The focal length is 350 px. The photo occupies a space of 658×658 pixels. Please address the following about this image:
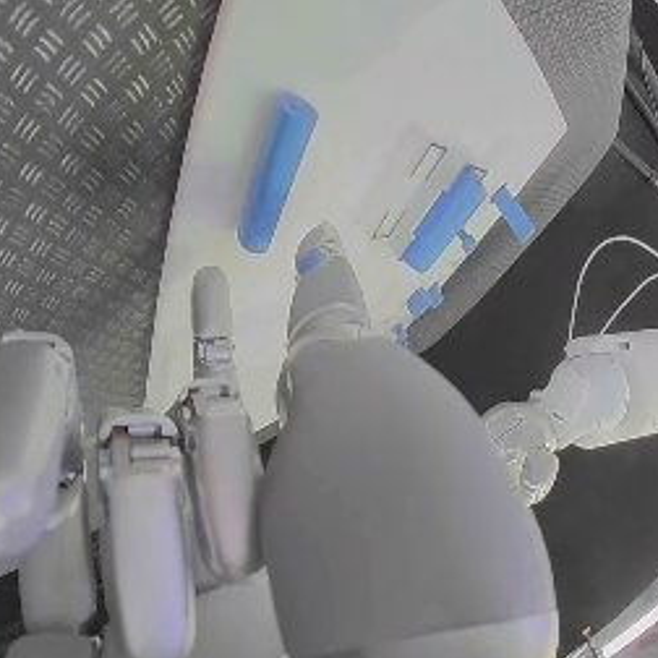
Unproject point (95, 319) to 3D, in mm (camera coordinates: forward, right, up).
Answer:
(130, -99, 5)

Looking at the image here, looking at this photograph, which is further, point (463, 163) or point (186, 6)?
point (463, 163)

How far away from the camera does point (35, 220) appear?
0.278 ft

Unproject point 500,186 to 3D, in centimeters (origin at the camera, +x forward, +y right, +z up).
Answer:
(29.7, 15.6, 10.5)

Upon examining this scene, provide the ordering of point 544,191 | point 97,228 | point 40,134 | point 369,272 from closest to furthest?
point 40,134 < point 97,228 < point 369,272 < point 544,191

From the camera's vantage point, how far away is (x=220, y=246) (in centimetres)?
14.6

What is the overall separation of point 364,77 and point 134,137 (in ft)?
0.282

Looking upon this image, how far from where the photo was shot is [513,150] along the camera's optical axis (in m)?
0.265

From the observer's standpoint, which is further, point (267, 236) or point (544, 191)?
point (544, 191)

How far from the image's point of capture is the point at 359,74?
0.406 ft

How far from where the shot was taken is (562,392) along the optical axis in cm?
37.8

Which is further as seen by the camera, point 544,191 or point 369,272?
point 544,191

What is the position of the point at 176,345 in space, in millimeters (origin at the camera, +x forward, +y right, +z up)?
(176, -81, -7)

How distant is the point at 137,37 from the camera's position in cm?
7.3

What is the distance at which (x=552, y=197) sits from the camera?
51.5 centimetres

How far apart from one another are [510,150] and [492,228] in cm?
17.1

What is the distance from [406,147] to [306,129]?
0.085 m

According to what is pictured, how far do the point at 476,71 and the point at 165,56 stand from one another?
0.154 meters

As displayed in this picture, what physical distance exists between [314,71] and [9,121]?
0.095 m

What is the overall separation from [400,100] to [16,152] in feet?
0.481

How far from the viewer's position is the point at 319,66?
11.1 cm

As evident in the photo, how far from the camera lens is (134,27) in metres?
0.071

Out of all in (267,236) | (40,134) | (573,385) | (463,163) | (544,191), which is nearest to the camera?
(40,134)
